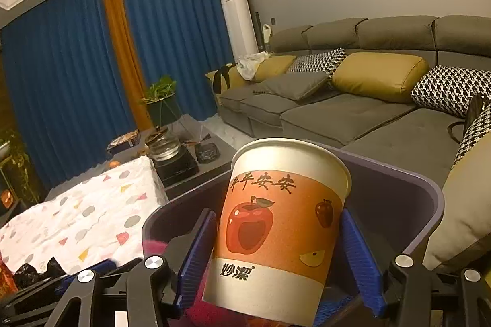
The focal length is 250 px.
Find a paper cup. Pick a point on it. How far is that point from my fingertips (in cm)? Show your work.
Where the fingertips would meet: at (280, 221), depth ≈ 12.9 cm
Paper cup: at (290, 188), depth ≈ 10.7 cm
Ahead = object depth − fingertip depth = 10.7 − 12.9 = -2.2 cm
Right of the fingertips ≈ 0.4 cm
Down from the fingertips ≈ -2.1 cm
Distance = √(ahead² + right² + down²) = √((-2.2)² + 0.4² + (-2.1)²) = 3.1 cm
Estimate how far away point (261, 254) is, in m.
0.09
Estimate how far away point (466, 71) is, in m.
0.92
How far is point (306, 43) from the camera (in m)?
2.24
